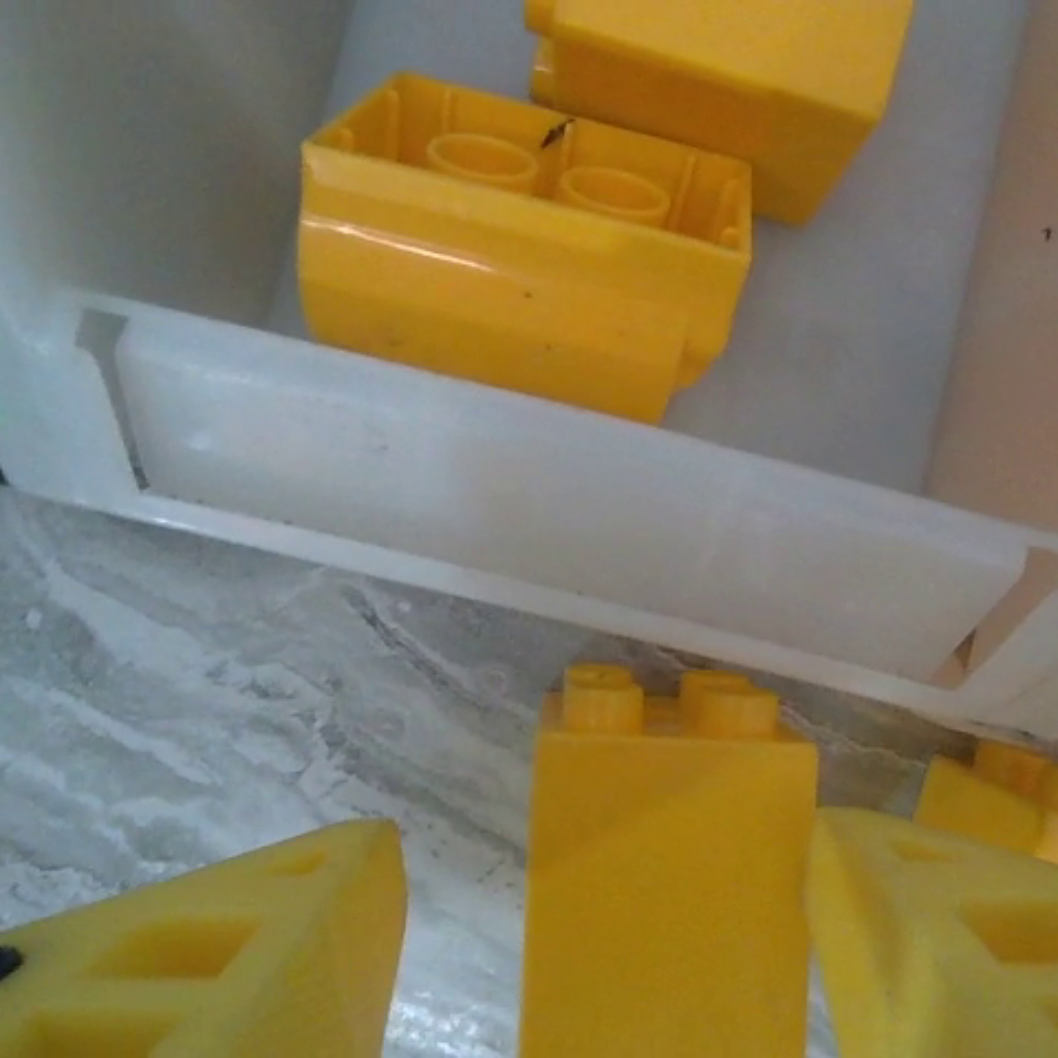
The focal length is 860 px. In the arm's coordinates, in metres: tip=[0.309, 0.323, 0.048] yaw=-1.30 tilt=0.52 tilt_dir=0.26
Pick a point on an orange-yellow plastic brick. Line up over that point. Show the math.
Orange-yellow plastic brick: pixel (671, 805)
Spot straight below the gripper: (607, 852)
Offset right in the picture ≈ 0.006 m
Offset up in the picture ≈ 0.004 m
Picture right, in the arm's axes = (cos(yaw), sin(yaw)) = (cos(-1.30), sin(-1.30)) = (0.267, -0.964)
Picture up, in the arm's axes = (-sin(yaw), cos(yaw)) = (0.964, 0.267)
Move = offset right * picture right + offset up * picture up = 0.006 * (0.267, -0.964) + 0.004 * (0.964, 0.267) = (0.005, -0.005) m
Target = tip + move = (0.309, 0.323) + (0.005, -0.005) = (0.314, 0.318) m
Distance to move = sqrt(0.005^2 + (-0.005)^2) = 0.007 m
Already lined up (within 0.02 m)? 0.007 < 0.02, so yes
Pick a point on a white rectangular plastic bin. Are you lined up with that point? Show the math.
White rectangular plastic bin: pixel (979, 463)
Spot straight below the gripper: (607, 852)
Offset right in the picture ≈ 0.049 m
Offset up in the picture ≈ 0.045 m
Picture right, in the arm's axes = (cos(yaw), sin(yaw)) = (cos(-1.30), sin(-1.30)) = (0.267, -0.964)
Picture up, in the arm's axes = (-sin(yaw), cos(yaw)) = (0.964, 0.267)
Move = offset right * picture right + offset up * picture up = 0.049 * (0.267, -0.964) + 0.045 * (0.964, 0.267) = (0.056, -0.035) m
Target = tip + move = (0.309, 0.323) + (0.056, -0.035) = (0.365, 0.288) m
Distance to move = sqrt(0.056^2 + (-0.035)^2) = 0.066 m
Lined up (within 0.02 m)? 0.066 >= 0.02, so no
